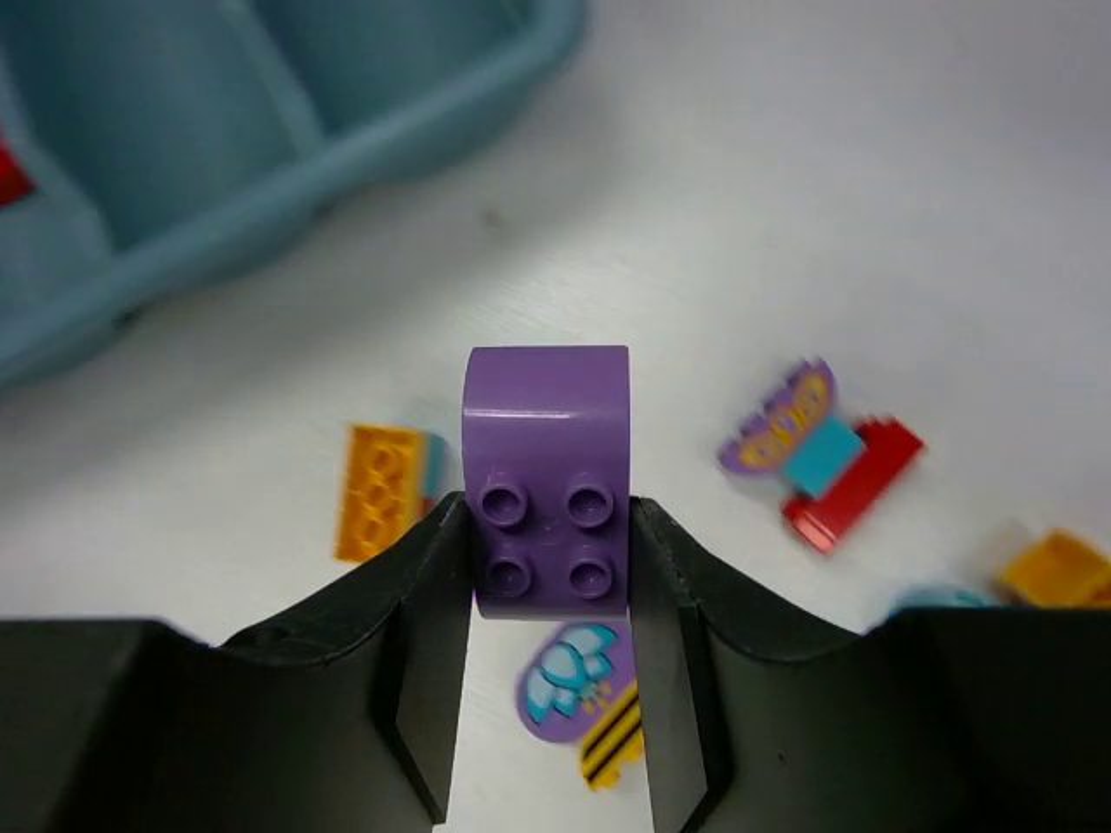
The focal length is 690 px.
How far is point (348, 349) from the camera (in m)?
0.359
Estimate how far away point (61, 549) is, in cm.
37.6
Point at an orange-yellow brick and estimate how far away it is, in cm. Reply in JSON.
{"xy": [387, 459], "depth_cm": 31.1}
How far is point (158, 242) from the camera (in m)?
0.277
